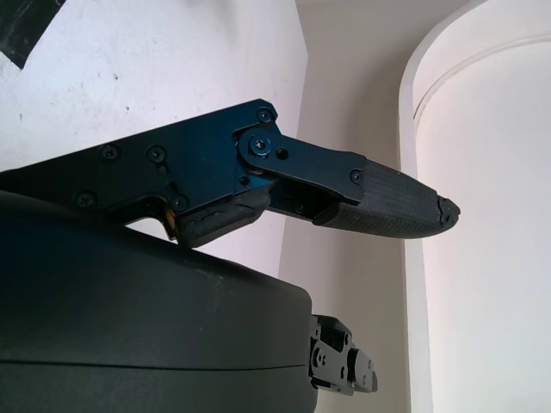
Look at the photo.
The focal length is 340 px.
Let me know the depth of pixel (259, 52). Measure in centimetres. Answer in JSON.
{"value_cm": 59.1}
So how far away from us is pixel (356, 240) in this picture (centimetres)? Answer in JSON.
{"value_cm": 82.8}
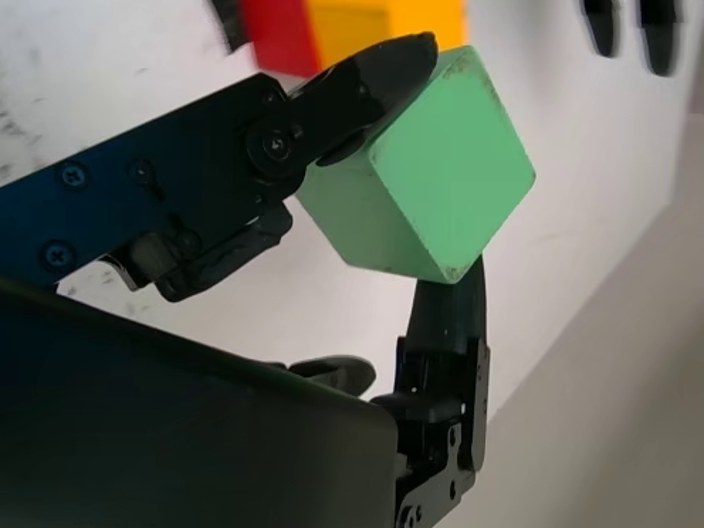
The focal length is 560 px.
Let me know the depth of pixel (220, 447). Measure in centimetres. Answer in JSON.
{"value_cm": 6.7}
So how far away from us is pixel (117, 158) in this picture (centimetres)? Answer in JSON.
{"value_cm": 7.5}
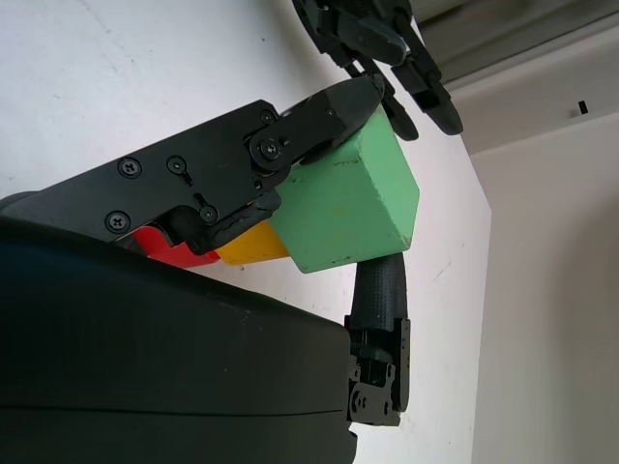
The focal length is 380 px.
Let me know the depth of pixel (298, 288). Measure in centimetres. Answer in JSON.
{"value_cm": 32.4}
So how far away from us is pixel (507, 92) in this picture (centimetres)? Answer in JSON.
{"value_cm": 104.8}
